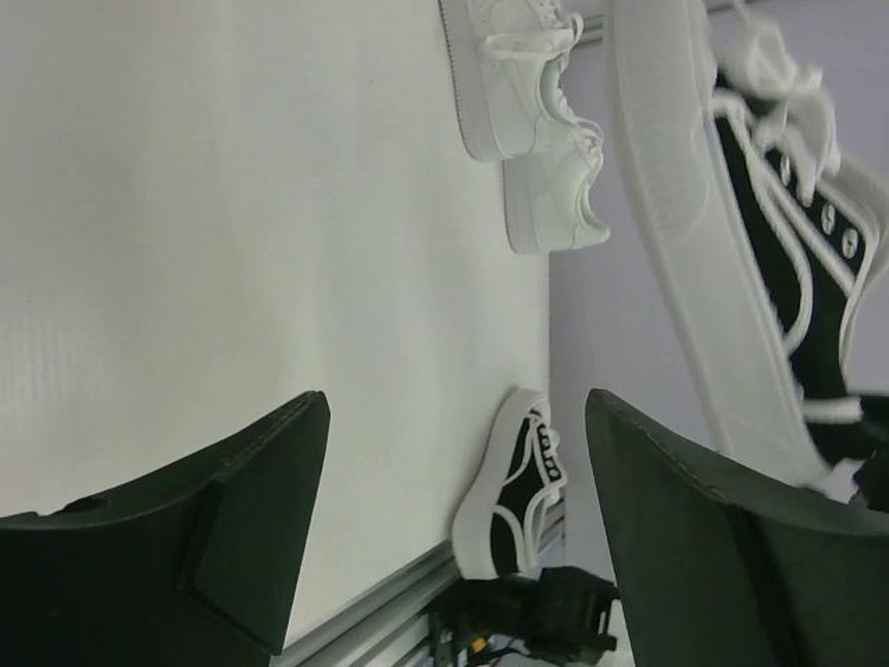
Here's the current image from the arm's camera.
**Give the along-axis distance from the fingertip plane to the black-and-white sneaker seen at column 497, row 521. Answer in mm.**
Roughly 125 millimetres.

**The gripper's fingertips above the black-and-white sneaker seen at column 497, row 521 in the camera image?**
Yes.

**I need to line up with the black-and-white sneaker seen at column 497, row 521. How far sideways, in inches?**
I'd say 1.7 inches to the right.

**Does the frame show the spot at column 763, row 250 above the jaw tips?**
Yes.

